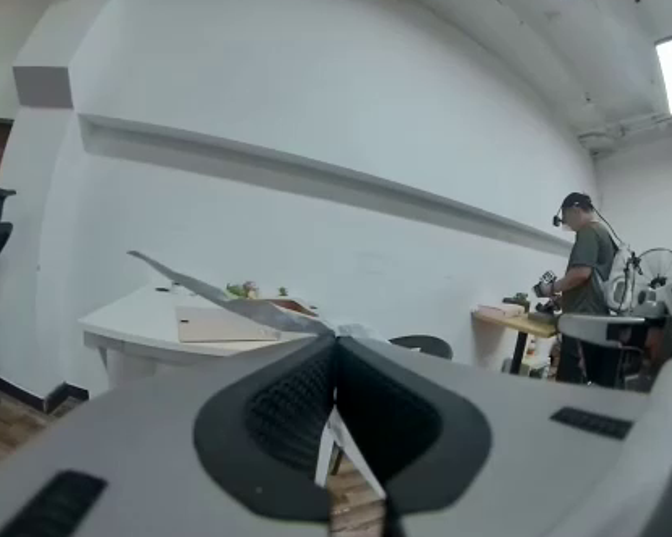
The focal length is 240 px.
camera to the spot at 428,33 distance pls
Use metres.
The spot at 428,33 sits about 1.266 metres away.
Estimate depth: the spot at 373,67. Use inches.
44.6 inches or so.
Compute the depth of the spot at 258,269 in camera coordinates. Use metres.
Approximately 1.196 metres.
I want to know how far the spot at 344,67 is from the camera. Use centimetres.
Close to 106.8 centimetres.
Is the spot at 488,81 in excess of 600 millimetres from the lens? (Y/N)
Y
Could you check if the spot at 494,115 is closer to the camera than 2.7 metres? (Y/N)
Y
